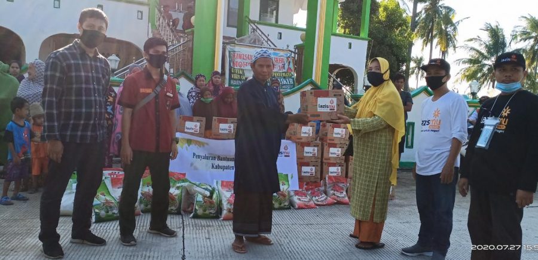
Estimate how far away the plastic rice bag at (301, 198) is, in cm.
580.5
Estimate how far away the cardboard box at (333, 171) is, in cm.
633.6
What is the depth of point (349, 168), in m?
6.62
